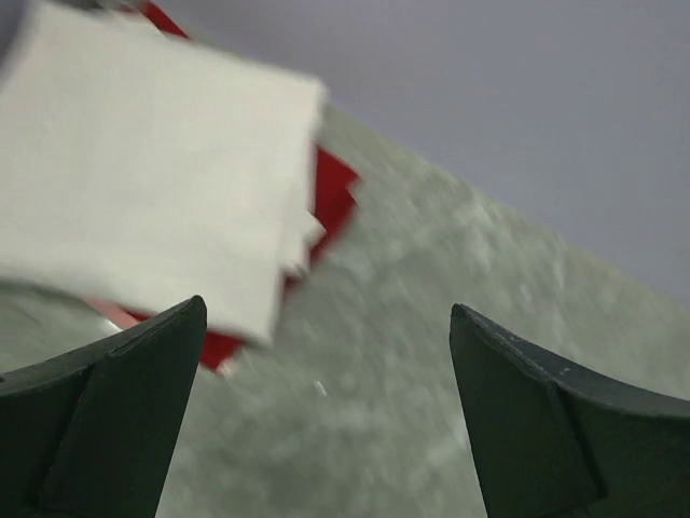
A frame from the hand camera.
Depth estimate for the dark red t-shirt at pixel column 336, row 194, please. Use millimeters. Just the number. 380
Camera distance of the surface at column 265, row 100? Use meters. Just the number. 0.375
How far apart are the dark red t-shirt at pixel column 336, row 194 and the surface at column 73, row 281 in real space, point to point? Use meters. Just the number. 0.215
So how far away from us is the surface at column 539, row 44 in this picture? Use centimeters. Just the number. 31.8
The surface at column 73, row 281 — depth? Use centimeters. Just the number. 28.6
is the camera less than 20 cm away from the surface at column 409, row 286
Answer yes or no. No.
